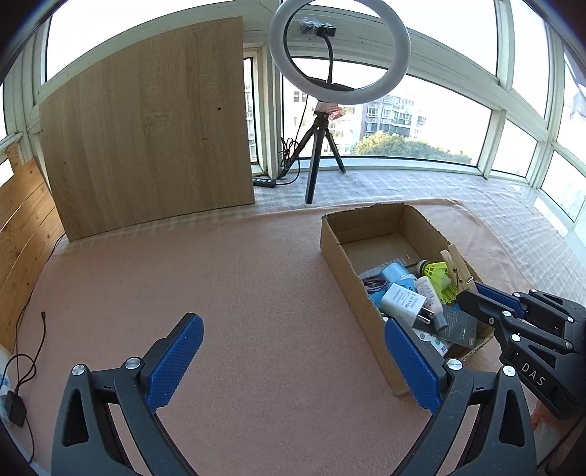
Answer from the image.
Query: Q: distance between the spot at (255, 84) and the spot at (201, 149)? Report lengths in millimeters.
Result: 199 millimeters.
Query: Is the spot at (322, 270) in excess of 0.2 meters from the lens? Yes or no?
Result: Yes.
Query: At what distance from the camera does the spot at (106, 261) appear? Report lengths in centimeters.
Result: 34.2 centimeters.
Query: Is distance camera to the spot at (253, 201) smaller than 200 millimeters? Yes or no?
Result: No.
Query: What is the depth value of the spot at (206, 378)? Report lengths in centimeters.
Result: 21.4 centimeters.
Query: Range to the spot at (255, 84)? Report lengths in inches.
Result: 15.8 inches.
